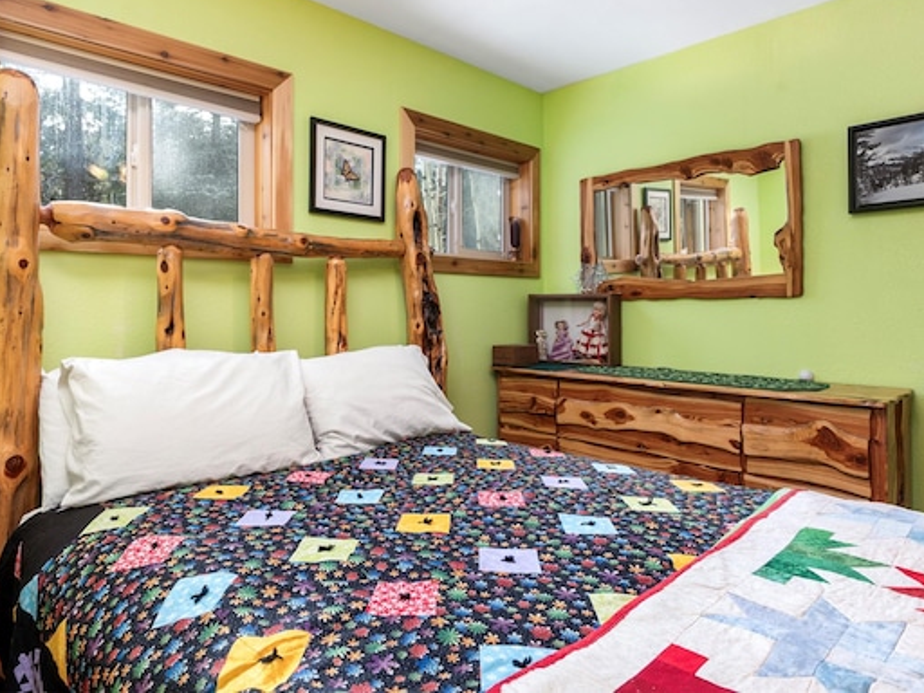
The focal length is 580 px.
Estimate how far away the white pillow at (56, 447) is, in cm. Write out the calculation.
Edges: (54, 368), (53, 508)
Real span ~ 37.8 cm
Span in the image = sqrt((54 - 53)**2 + (508 - 368)**2) = 140 px
Depth = focal length * real span / span in the image = 580 * 37.8 / 140 = 156.6 cm
